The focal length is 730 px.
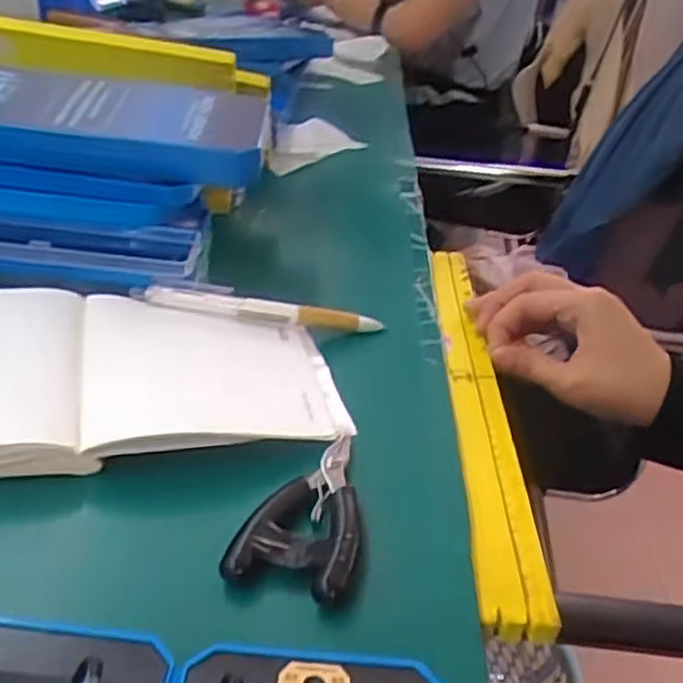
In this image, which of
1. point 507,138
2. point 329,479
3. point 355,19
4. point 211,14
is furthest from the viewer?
point 507,138

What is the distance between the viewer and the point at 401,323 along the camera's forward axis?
46.8 centimetres

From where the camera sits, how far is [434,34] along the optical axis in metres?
1.461

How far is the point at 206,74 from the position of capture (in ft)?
1.877

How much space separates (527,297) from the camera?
43.9 cm

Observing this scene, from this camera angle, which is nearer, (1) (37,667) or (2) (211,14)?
(1) (37,667)

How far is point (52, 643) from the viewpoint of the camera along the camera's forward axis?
0.779 ft

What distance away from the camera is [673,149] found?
36.75 inches

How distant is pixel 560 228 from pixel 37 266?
812mm

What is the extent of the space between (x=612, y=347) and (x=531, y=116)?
150.0 cm

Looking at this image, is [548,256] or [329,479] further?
[548,256]

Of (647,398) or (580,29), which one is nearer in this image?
(647,398)

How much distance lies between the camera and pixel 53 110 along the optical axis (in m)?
0.445

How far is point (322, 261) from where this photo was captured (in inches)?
25.43

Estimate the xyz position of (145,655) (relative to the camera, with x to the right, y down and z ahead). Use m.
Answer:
(-0.065, 0.104, 0.238)

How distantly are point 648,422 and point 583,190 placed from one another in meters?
0.703

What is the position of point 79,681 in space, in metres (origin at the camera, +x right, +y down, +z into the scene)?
(-0.084, 0.109, 0.230)

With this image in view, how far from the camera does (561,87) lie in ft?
5.994

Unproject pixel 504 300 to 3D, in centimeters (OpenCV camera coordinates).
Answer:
(10.0, -2.4, 44.8)

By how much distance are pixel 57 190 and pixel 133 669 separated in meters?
0.288

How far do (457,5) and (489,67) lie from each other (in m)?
0.213

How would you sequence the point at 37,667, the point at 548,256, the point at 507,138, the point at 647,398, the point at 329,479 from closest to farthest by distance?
1. the point at 37,667
2. the point at 329,479
3. the point at 647,398
4. the point at 548,256
5. the point at 507,138

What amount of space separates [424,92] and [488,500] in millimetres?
1546
